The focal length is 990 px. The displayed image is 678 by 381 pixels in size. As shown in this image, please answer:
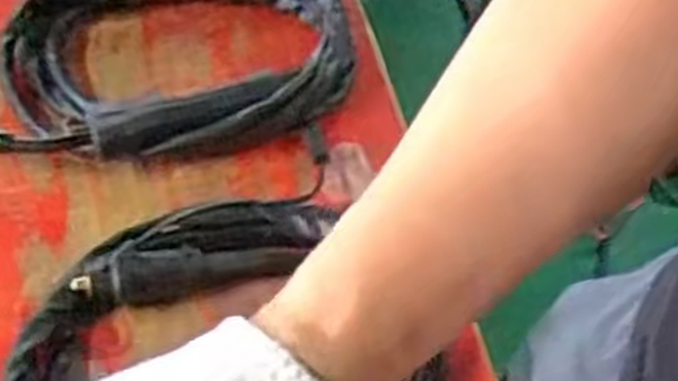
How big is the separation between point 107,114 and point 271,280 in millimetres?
176

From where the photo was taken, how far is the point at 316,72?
0.793m

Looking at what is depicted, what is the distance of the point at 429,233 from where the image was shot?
1.129ft

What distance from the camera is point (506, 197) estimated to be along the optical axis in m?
0.357

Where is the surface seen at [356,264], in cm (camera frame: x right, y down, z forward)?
(0.6, 2.5, 33.5)

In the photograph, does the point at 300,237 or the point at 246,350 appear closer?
the point at 246,350

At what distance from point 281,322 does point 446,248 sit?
0.064m

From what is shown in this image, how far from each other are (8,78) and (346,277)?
56.9 centimetres

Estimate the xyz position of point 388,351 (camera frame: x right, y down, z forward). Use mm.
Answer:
(17, 56, 344)

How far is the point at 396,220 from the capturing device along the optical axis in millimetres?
342

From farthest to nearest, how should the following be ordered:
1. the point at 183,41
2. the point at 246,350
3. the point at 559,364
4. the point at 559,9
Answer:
the point at 183,41 > the point at 559,364 > the point at 559,9 > the point at 246,350

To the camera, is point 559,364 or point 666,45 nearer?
point 666,45

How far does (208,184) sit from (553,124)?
1.463 ft

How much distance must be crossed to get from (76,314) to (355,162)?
0.826 feet

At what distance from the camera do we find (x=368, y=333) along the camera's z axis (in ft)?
1.101

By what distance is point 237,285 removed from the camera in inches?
28.21

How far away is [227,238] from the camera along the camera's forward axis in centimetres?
70.4

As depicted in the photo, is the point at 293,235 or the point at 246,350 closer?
the point at 246,350

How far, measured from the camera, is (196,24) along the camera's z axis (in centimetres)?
88.1

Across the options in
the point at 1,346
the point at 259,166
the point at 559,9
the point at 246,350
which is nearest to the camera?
the point at 246,350

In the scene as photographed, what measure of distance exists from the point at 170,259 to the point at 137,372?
1.151ft

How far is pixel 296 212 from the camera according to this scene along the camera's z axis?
69.8cm

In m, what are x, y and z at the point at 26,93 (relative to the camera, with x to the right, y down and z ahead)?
(-0.260, -0.080, 0.816)
